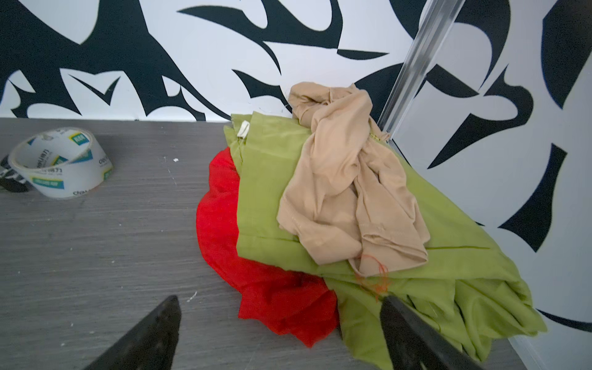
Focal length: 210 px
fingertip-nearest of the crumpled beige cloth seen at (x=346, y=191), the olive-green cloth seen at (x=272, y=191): olive-green cloth
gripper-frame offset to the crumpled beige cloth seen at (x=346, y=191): right: 7.2 cm, then down: 2.3 cm, then forward: 14.3 cm
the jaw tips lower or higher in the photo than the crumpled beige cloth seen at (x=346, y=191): lower
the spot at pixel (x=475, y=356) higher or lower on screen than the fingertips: lower
